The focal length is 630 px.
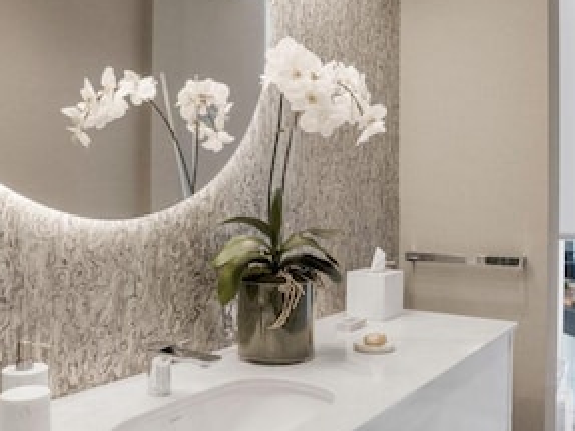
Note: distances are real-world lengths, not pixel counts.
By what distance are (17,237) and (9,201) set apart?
0.22ft

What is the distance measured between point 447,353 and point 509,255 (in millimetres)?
816

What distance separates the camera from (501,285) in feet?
7.46

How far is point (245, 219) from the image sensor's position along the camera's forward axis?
1.54 m

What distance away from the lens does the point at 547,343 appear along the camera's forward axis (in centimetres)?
223

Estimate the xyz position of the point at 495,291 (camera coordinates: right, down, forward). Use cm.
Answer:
(77, 28, 229)

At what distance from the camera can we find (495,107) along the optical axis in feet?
7.40

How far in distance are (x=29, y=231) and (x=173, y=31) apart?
0.58m

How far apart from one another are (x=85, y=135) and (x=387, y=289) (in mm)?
1064

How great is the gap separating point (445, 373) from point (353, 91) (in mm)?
703

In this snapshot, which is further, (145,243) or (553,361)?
(553,361)

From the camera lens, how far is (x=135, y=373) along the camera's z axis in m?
1.42

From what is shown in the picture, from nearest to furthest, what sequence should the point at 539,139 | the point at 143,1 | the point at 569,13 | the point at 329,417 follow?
the point at 329,417 → the point at 143,1 → the point at 539,139 → the point at 569,13

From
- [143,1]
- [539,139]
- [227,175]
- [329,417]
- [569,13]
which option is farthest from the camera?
[569,13]

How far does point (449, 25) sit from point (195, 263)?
142 centimetres

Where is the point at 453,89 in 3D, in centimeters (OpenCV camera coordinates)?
(64, -48, 235)

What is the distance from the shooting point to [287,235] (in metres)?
1.86

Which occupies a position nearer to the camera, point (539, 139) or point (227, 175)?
point (227, 175)

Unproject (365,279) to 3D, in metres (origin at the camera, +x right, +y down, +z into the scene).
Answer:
(0.25, 0.20, 1.98)

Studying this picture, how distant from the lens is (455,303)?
2382 millimetres

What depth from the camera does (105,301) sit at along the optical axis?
4.44 ft

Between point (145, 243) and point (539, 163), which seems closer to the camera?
point (145, 243)

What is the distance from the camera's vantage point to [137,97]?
4.57 ft
